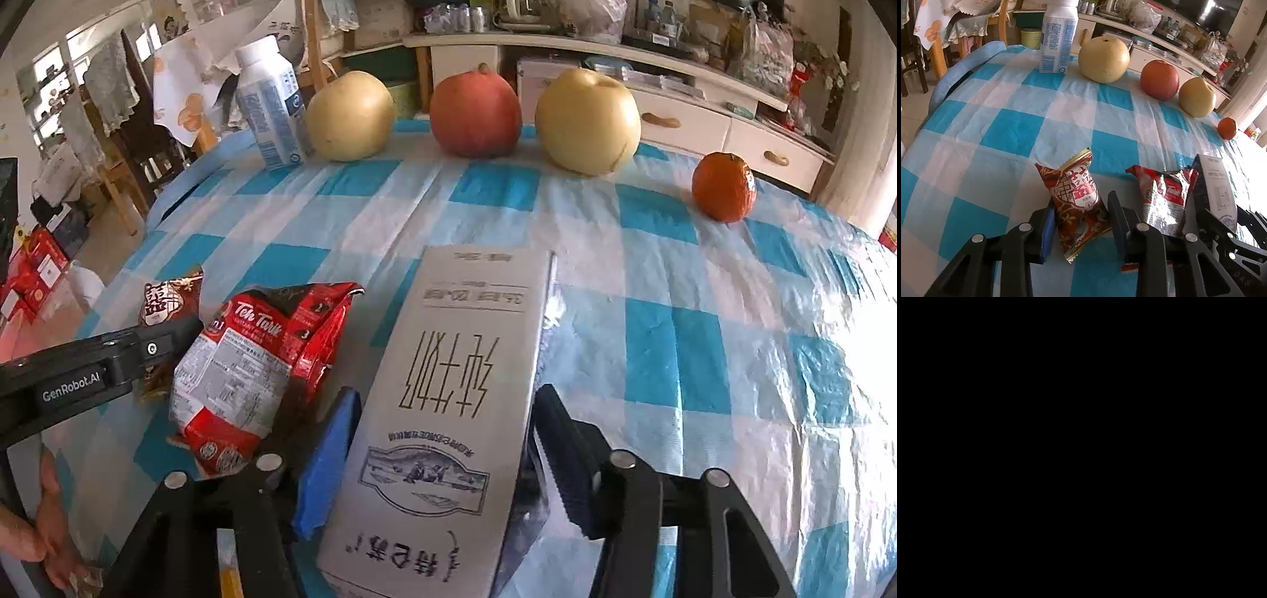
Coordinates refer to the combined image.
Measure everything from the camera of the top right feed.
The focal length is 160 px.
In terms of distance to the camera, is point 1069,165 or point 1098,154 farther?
point 1098,154

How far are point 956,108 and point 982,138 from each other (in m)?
0.074

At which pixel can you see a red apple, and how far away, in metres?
(1160, 79), 0.236 metres

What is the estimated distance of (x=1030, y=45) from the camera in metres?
1.087

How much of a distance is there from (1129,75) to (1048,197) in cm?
28.2

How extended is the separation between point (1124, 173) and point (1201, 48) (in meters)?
1.519

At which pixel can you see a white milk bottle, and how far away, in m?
[1059, 34], 0.186 m

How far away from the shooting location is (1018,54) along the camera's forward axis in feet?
0.892

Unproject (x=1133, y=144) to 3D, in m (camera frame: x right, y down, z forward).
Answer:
(0.057, -0.005, 0.184)

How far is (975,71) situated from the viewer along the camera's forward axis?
21.3 centimetres

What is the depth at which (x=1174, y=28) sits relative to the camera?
0.944 meters

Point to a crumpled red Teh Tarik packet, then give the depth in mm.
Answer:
[1164,194], 123 mm

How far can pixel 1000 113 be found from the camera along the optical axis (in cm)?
16.8

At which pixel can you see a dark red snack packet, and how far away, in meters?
(1078, 194), 0.101 meters

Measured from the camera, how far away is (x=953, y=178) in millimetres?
112

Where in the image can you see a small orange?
[1226,128]

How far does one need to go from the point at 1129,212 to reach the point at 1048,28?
0.234 metres

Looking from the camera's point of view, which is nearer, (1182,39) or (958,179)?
(958,179)

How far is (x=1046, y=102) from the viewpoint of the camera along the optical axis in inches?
7.70

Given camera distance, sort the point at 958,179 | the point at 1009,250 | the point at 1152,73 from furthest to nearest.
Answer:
1. the point at 1152,73
2. the point at 958,179
3. the point at 1009,250

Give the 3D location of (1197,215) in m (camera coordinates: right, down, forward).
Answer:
(0.119, 0.069, 0.131)

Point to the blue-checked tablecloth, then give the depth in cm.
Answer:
[1012,130], 15.8 cm

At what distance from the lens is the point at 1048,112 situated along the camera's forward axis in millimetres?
184
